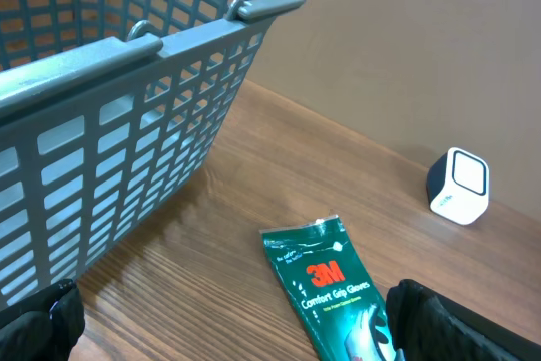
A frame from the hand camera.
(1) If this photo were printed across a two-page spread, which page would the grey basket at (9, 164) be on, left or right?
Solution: left
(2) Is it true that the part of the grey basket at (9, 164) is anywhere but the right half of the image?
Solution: yes
